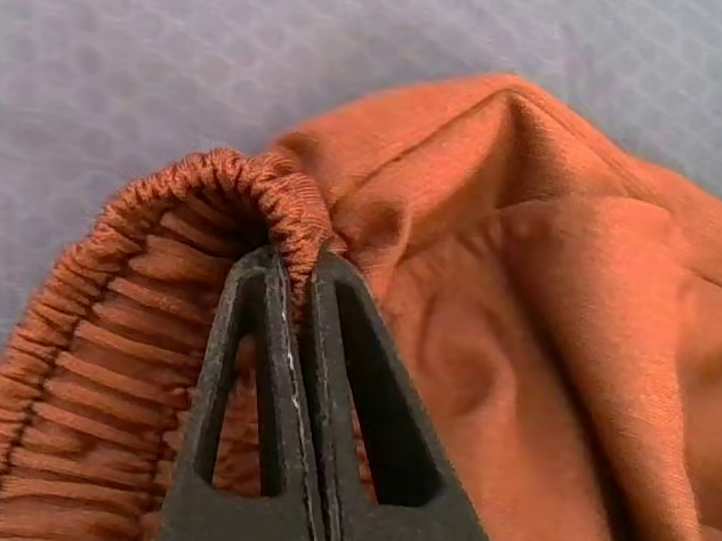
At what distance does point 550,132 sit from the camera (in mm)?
145

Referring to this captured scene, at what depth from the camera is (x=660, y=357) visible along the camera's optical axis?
0.463 ft

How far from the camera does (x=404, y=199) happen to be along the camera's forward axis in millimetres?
131

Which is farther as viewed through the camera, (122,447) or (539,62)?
(539,62)

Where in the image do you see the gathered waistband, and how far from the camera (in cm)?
(89, 332), 11.8 cm

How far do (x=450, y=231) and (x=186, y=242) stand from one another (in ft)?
0.173

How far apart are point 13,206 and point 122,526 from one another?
6.0 cm

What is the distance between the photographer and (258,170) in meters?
0.119

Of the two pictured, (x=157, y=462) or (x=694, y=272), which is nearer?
(x=157, y=462)

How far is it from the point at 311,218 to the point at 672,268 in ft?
0.233

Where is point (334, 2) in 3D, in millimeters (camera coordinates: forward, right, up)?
(158, -6, 56)

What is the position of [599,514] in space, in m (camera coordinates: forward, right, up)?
(0.140, 0.041, -0.044)

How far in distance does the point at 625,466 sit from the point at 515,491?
19mm

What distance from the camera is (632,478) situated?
0.138 m

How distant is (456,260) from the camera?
5.86 inches

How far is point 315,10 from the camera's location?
0.156m

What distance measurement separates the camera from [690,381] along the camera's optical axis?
6.73 inches
